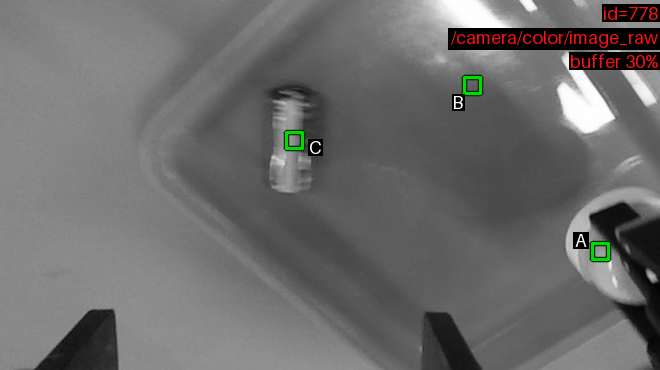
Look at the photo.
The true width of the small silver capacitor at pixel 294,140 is 27 mm.
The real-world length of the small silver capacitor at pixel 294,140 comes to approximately 65 mm.
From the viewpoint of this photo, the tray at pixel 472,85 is 323 mm away.
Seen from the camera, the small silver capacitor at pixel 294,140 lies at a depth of 309 mm.
